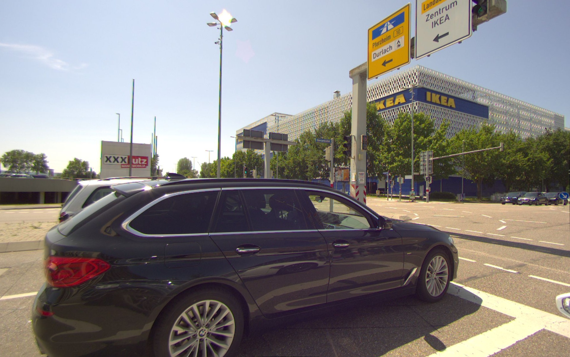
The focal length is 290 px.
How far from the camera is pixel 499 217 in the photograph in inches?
534

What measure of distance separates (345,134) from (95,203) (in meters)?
10.1

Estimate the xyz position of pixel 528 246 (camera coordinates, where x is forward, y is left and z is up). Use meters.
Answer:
(6.85, -5.66, -1.48)

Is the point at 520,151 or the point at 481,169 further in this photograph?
the point at 520,151

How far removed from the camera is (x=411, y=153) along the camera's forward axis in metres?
50.0

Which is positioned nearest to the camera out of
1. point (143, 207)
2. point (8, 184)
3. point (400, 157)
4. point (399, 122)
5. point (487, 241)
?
point (143, 207)

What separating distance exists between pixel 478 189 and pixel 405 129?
94.9ft

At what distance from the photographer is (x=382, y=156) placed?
56123 mm

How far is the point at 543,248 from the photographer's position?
22.2 feet

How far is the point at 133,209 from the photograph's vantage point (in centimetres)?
217

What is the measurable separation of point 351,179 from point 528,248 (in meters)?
5.77

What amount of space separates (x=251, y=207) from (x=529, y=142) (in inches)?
3385

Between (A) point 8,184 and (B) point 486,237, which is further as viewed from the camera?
(A) point 8,184

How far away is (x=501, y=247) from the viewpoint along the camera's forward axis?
22.1 ft

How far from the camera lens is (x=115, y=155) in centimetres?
3274

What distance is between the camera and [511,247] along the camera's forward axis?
22.2ft

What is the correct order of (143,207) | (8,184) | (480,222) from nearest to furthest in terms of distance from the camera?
(143,207) → (480,222) → (8,184)

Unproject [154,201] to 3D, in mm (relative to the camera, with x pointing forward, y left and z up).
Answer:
(2205, 999, -149)

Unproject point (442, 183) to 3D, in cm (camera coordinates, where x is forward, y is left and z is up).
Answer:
(7245, -3847, -65)

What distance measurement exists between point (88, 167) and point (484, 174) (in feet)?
217

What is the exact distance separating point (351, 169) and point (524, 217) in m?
9.09

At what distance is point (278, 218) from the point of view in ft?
13.6

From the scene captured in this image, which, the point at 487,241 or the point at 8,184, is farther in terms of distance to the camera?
the point at 8,184
